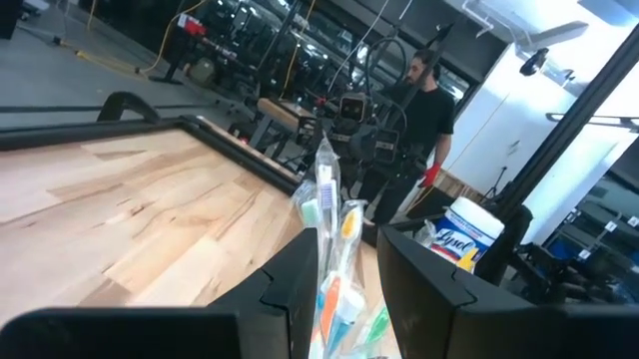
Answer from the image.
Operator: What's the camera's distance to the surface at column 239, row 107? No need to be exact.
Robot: 4.8 m.
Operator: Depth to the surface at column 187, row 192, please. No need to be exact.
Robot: 0.5 m.
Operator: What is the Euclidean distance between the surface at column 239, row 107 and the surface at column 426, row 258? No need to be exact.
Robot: 5.0 m.
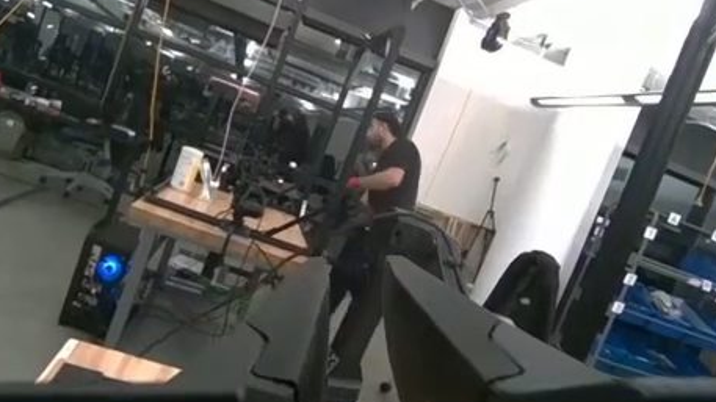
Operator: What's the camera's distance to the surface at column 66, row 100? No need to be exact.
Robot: 4.3 m.
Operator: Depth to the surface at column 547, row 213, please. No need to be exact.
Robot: 4.8 m.
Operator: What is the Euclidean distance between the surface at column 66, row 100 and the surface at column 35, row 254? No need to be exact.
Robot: 1.9 m.
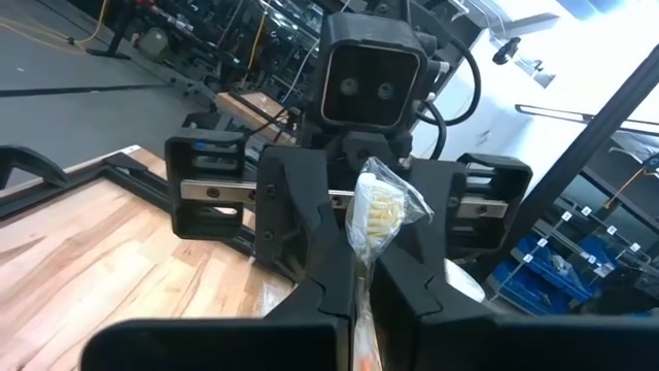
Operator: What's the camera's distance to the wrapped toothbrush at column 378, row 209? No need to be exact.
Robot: 0.1 m.
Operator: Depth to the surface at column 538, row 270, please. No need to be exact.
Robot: 4.5 m.
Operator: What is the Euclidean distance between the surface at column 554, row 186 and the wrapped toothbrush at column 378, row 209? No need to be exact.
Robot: 0.7 m.
